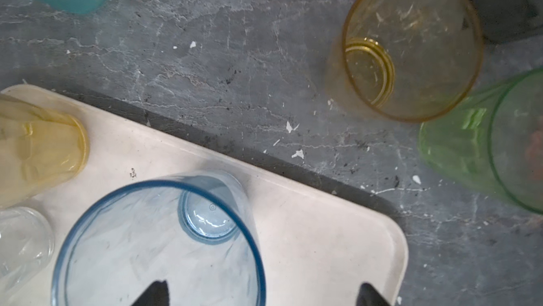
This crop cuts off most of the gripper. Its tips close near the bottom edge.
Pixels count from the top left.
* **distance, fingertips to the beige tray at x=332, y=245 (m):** 0.169
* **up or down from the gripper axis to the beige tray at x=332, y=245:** down
